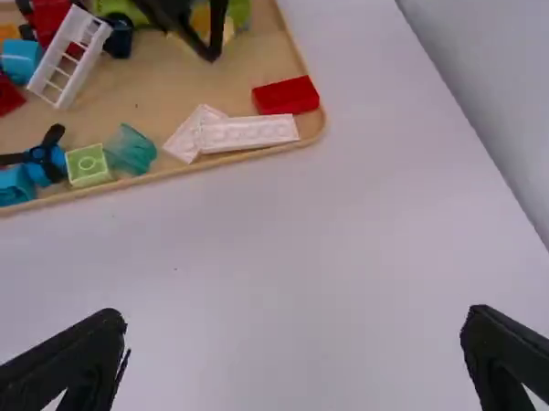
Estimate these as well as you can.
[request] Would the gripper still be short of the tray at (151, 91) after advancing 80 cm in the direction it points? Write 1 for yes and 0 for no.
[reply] 0
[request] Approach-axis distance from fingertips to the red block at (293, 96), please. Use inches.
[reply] Around 12.2 in
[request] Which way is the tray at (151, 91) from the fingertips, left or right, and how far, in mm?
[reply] Left 155 mm
